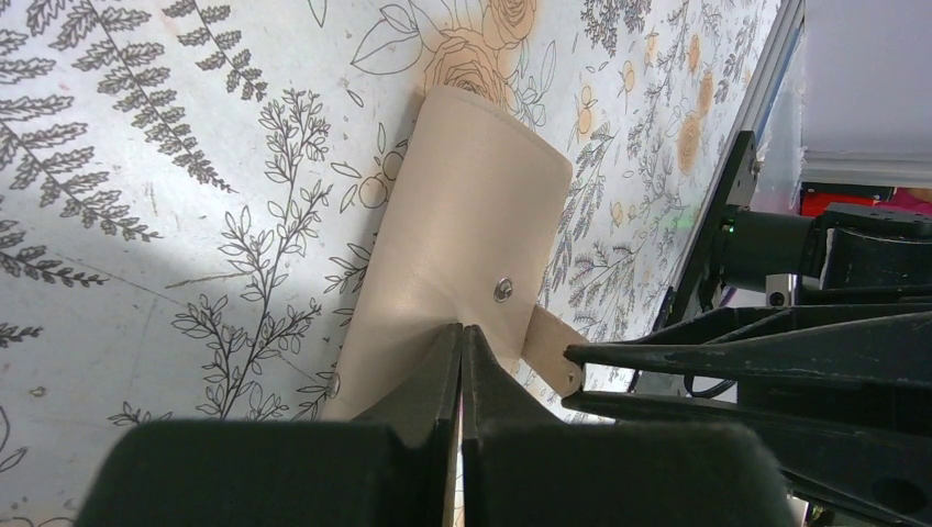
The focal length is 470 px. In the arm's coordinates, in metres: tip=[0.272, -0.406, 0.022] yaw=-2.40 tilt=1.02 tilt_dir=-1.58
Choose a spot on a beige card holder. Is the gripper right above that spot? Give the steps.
Beige card holder: pixel (457, 262)
Spot straight below the gripper: (426, 317)
Error right in the image ≈ -0.003 m
Error up in the image ≈ 0.022 m
Image right, in the arm's axes = (cos(yaw), sin(yaw)) = (cos(-2.40), sin(-2.40)) = (-0.737, -0.675)
Image up, in the arm's axes = (-sin(yaw), cos(yaw)) = (0.675, -0.737)
Move = error right × image right + error up × image up = -0.003 × (-0.737, -0.675) + 0.022 × (0.675, -0.737) = (0.017, -0.014) m
Target = tip + move = (0.272, -0.406) + (0.017, -0.014) = (0.289, -0.420) m
Length of the move = √(0.017² + (-0.014)²) = 0.022 m
Lined up (within 0.02 m)? 0.022 ≥ 0.02, so no
